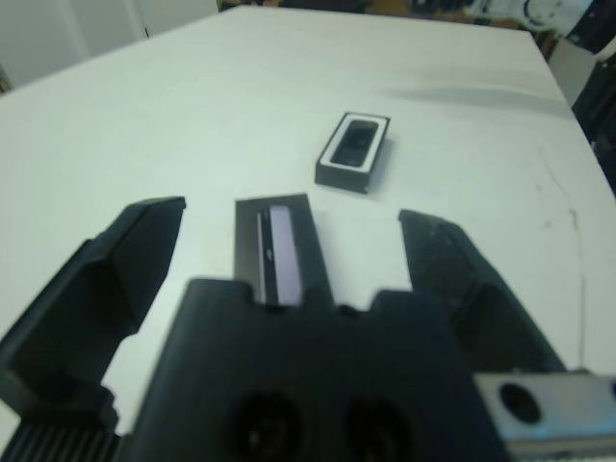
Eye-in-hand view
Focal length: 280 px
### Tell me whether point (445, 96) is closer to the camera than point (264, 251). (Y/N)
N.

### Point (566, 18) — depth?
27.5 centimeters.

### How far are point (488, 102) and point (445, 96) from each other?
5.4 centimeters.

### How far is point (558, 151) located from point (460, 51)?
33.6 centimeters.

